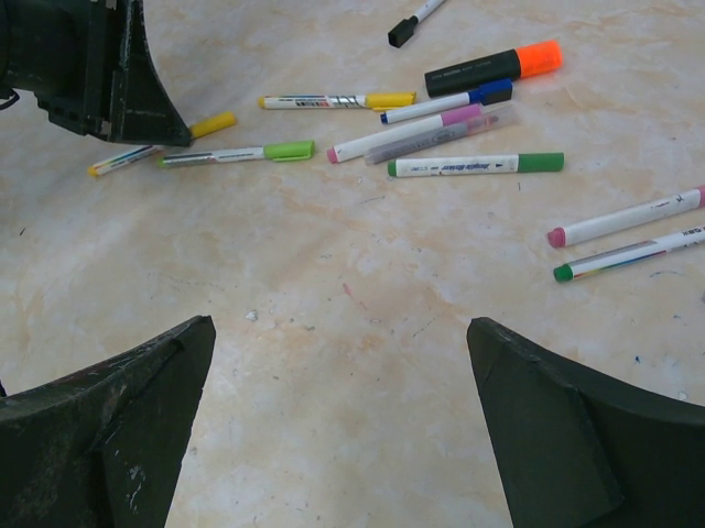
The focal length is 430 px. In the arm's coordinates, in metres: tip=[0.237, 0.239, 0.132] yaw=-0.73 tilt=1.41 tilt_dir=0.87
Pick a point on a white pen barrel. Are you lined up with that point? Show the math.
White pen barrel: at (593, 228)
Where the gripper would land if lowered straight down: (381, 406)
Error right in the image ≈ 0.139 m
Error up in the image ≈ 0.099 m
Image right, in the arm's axes = (cos(yaw), sin(yaw)) = (cos(-0.73), sin(-0.73)) = (0.745, -0.667)
Image up, in the arm's axes = (-sin(yaw), cos(yaw)) = (0.667, 0.745)
Move = error right · image right + error up · image up = 0.139 · (0.745, -0.667) + 0.099 · (0.667, 0.745) = (0.170, -0.019) m
Goal = tip + move = (0.237, 0.239) + (0.170, -0.019) = (0.407, 0.220) m
Distance to move = √(0.170² + (-0.019)²) = 0.171 m
Lined up (within 0.02 m)? 0.171 ≥ 0.02, so no
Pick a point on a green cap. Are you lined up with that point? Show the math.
Green cap: at (542, 162)
Where the gripper would land if lowered straight down: (381, 406)
Error right in the image ≈ 0.121 m
Error up in the image ≈ 0.157 m
Image right, in the arm's axes = (cos(yaw), sin(yaw)) = (cos(-0.73), sin(-0.73)) = (0.745, -0.667)
Image up, in the arm's axes = (-sin(yaw), cos(yaw)) = (0.667, 0.745)
Move = error right · image right + error up · image up = 0.121 · (0.745, -0.667) + 0.157 · (0.667, 0.745) = (0.195, 0.036) m
Goal = tip + move = (0.237, 0.239) + (0.195, 0.036) = (0.432, 0.275) m
Distance to move = √(0.195² + 0.036²) = 0.198 m
Lined up (within 0.02 m)? 0.198 ≥ 0.02, so no
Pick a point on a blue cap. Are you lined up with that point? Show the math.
Blue cap: at (492, 92)
Where the gripper would land if lowered straight down: (381, 406)
Error right in the image ≈ 0.098 m
Error up in the image ≈ 0.229 m
Image right, in the arm's axes = (cos(yaw), sin(yaw)) = (cos(-0.73), sin(-0.73)) = (0.745, -0.667)
Image up, in the arm's axes = (-sin(yaw), cos(yaw)) = (0.667, 0.745)
Move = error right · image right + error up · image up = 0.098 · (0.745, -0.667) + 0.229 · (0.667, 0.745) = (0.226, 0.105) m
Goal = tip + move = (0.237, 0.239) + (0.226, 0.105) = (0.463, 0.344) m
Distance to move = √(0.226² + 0.105²) = 0.249 m
Lined up (within 0.02 m)? 0.249 ≥ 0.02, so no
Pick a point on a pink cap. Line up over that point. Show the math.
Pink cap: at (461, 114)
Where the gripper would land if lowered straight down: (381, 406)
Error right in the image ≈ 0.072 m
Error up in the image ≈ 0.212 m
Image right, in the arm's axes = (cos(yaw), sin(yaw)) = (cos(-0.73), sin(-0.73)) = (0.745, -0.667)
Image up, in the arm's axes = (-sin(yaw), cos(yaw)) = (0.667, 0.745)
Move = error right · image right + error up · image up = 0.072 · (0.745, -0.667) + 0.212 · (0.667, 0.745) = (0.195, 0.110) m
Goal = tip + move = (0.237, 0.239) + (0.195, 0.110) = (0.432, 0.349) m
Distance to move = √(0.195² + 0.110²) = 0.224 m
Lined up to begin with (within 0.02 m)? 0.224 ≥ 0.02, so no
